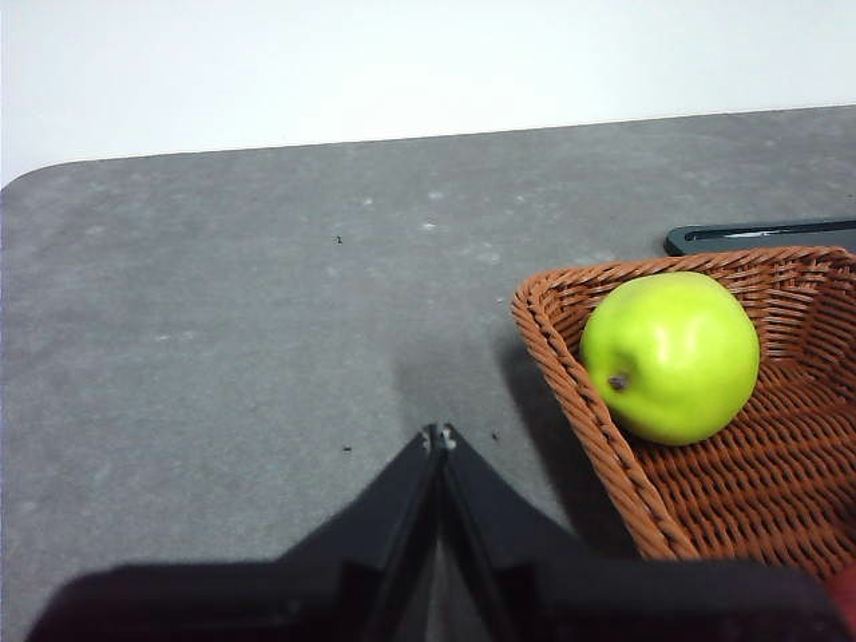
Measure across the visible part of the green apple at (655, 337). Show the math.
Actual size ≈ 7.2 cm
Edges: (610, 292), (735, 417)
Apparent size = √((735 − 610)² + (417 − 292)²) = 177 px
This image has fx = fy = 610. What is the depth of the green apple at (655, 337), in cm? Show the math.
Distance = focal length × actual size / apparent size = 610 × 7.2 / 177 = 24.8 cm
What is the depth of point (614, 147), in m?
0.687
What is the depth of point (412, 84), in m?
0.709
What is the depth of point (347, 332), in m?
0.385
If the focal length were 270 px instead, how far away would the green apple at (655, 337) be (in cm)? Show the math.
Distance = focal length × actual size / apparent size = 270 × 7.2 / 177 = 11.0 cm
